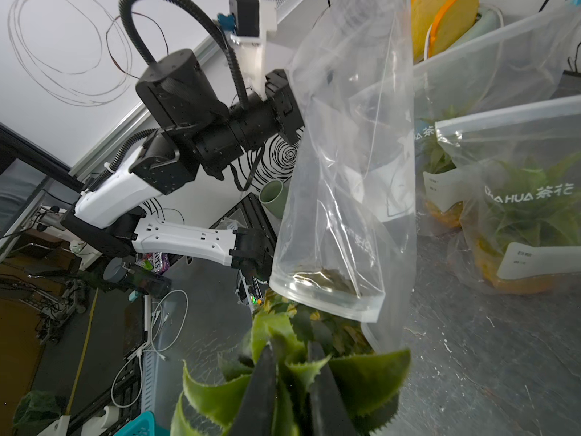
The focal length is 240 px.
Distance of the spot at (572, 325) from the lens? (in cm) Close to 33.0 cm.
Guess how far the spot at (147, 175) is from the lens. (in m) 0.322 m.
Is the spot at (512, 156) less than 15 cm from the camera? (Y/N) N
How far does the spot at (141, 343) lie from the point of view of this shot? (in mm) Around 697 mm.
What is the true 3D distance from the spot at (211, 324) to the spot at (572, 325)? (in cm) I'd say 68.2 cm.
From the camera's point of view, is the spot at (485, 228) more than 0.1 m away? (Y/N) Y
